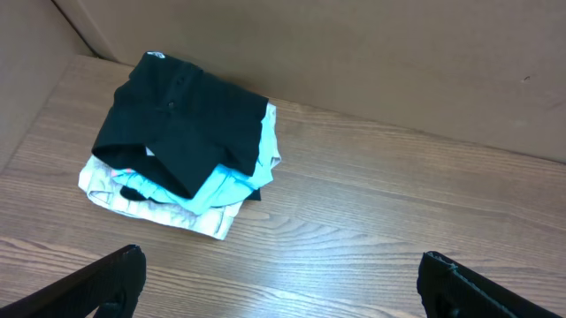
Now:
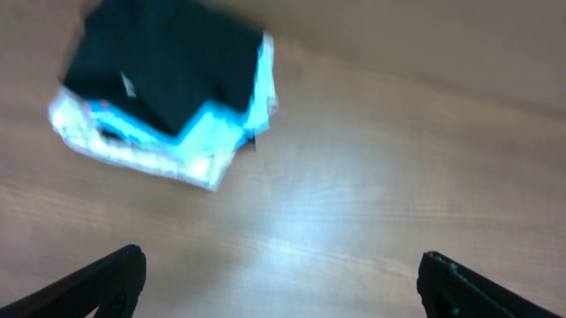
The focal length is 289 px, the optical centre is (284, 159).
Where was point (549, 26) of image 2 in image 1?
[518, 87]
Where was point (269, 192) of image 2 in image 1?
[273, 239]
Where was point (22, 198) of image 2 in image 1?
[46, 249]
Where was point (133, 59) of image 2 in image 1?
[154, 130]
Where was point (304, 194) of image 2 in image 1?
[306, 241]
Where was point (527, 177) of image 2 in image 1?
[522, 219]
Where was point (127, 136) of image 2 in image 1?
[146, 194]
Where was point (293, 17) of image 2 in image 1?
[292, 80]
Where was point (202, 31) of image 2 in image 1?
[213, 103]
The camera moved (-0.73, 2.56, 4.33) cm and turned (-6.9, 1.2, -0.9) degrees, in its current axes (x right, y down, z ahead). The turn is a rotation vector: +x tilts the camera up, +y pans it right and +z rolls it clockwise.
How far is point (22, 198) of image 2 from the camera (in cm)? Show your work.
In image 1: (46, 249)
Lens distortion: small
Without the rotation = (46, 249) rotated by (6.9, -1.2, 0.9) degrees = (42, 210)
Parallax in x = 42 - 22 = 20 px
Pixels from centre = 42 - 284 = -242 px
Depth = (focal length * move right - pixels from centre * move ahead) / parallax = (289 * (-0.73) - (-242) * 4.33) / 20 = (-210.97 - (-1047.86)) / 20 = 836.89 / 20 = 41.8 cm
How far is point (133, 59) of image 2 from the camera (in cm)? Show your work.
In image 1: (154, 130)
Lens distortion: small
Without the rotation = (154, 130) rotated by (6.9, -1.2, 0.9) degrees = (145, 92)
Parallax in y = 92 - 59 = 33 px
Pixels from centre = 92 - 159 = -67 px
Depth = (focal length * move down - pixels from centre * move ahead) / parallax = (289 * 2.56 - (-67) * 4.33) / 33 = (739.84 - (-290.11)) / 33 = 1029.95 / 33 = 31.2 cm
